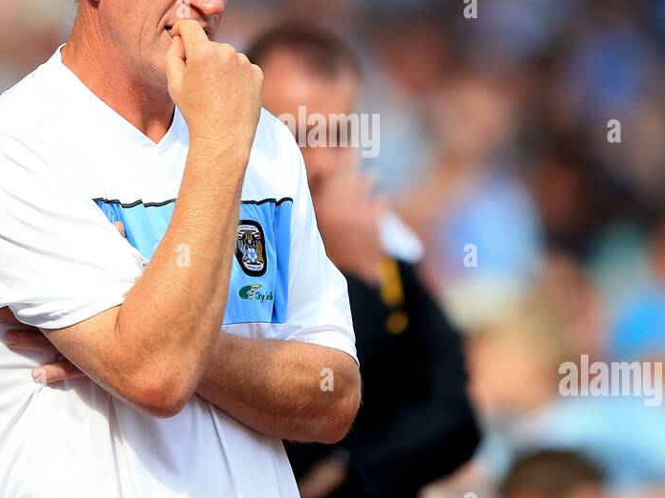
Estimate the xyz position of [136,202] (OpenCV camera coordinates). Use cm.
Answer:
(-24, -6, 373)

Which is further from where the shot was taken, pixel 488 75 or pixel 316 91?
pixel 488 75

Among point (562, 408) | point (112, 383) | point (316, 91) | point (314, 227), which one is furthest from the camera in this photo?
point (562, 408)

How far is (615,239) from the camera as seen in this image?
1105 centimetres

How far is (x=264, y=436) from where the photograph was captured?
12.7 ft

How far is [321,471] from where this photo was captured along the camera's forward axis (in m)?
6.20

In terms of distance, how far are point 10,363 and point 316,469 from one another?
2.57 m

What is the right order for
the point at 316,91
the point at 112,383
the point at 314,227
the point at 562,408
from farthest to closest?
the point at 562,408, the point at 316,91, the point at 314,227, the point at 112,383

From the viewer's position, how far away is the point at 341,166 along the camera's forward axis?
657 cm

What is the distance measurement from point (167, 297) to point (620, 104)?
8.29 metres

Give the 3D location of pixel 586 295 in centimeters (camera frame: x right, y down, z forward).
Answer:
(88, 16, 1072)

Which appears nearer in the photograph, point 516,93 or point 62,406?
point 62,406

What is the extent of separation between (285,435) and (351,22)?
7.44 metres

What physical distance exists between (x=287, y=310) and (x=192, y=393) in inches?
15.8

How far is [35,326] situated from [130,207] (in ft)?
0.74

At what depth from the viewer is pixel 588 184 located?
36.7 feet

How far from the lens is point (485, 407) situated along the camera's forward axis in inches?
396

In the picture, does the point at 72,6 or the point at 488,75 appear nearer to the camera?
the point at 72,6

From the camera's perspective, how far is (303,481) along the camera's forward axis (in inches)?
243

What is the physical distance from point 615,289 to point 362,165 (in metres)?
2.09

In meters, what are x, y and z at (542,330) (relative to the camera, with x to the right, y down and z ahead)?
(0.71, 0.27, 10.43)

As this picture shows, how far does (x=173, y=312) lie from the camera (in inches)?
133

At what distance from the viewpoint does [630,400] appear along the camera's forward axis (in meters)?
10.3
